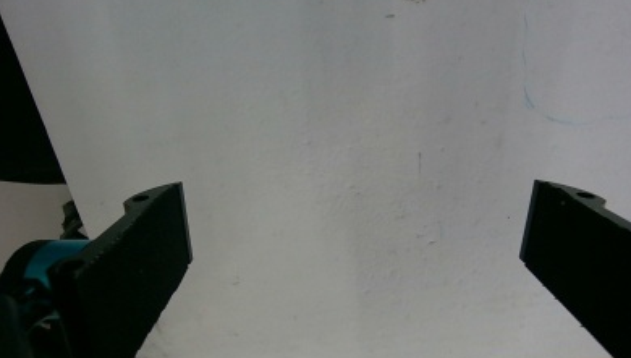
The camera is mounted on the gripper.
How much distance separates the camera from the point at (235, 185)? Estimated at 234 mm.
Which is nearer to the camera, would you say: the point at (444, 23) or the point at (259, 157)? The point at (444, 23).
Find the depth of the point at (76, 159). 232 mm.
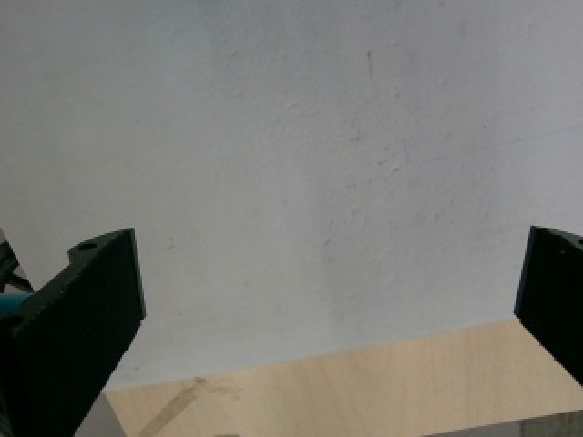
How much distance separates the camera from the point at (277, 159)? Estimated at 227 mm.
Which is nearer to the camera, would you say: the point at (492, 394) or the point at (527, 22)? The point at (527, 22).
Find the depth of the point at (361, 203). 237 mm.
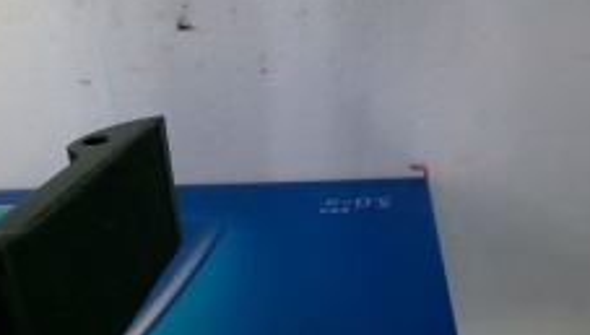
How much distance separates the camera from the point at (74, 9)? Estimated at 278 mm.
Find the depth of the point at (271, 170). 294 mm.
